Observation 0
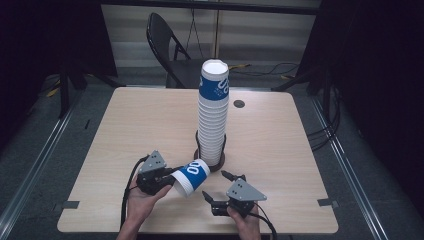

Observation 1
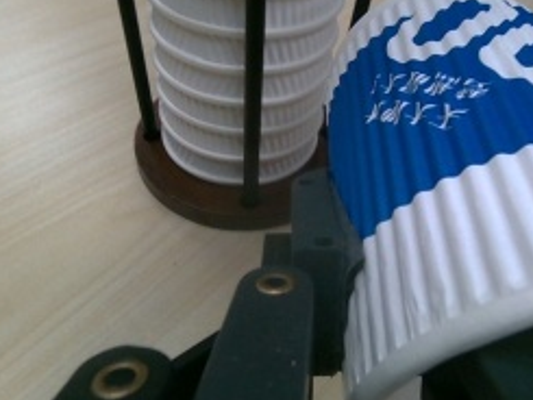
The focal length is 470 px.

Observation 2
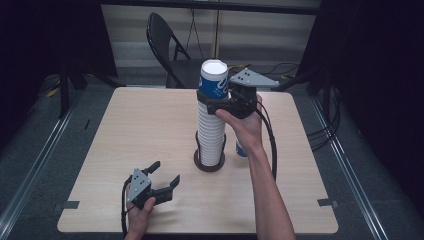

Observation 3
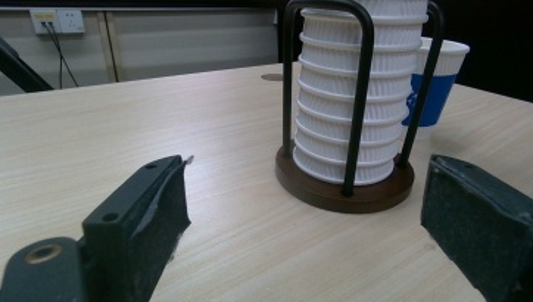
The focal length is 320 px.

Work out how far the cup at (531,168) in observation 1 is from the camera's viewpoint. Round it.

7cm

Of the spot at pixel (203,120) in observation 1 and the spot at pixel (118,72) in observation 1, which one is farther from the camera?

the spot at pixel (118,72) in observation 1

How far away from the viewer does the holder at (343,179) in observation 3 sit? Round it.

22cm

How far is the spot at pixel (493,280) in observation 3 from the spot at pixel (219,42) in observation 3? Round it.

178cm

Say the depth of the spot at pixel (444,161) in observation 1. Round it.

8cm

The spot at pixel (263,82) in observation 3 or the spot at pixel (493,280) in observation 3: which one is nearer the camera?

the spot at pixel (493,280) in observation 3

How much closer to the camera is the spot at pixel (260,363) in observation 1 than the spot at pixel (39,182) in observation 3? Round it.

18cm

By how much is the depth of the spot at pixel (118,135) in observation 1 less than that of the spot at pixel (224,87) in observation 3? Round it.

21cm

